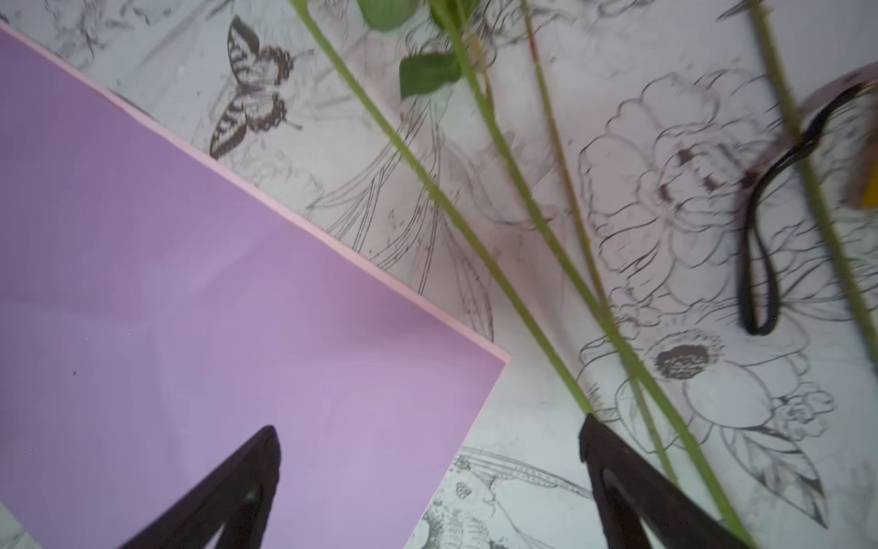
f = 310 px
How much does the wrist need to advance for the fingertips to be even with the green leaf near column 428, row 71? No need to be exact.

Around 13 centimeters to go.

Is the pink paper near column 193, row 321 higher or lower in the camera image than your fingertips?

The pink paper near column 193, row 321 is higher in the camera image.

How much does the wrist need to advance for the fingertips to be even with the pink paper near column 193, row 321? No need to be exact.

Around 10 centimeters to go.

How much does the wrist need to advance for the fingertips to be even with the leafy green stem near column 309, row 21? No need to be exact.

Around 18 centimeters to go.

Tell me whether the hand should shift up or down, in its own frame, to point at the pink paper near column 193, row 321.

In gripper coordinates, pointing straight at the pink paper near column 193, row 321 requires the gripper to move down.

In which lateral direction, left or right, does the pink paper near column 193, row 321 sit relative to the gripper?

My answer: left.

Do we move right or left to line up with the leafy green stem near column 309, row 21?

Left.

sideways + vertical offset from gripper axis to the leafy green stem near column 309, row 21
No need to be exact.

It's 7 centimeters to the left and 13 centimeters up.

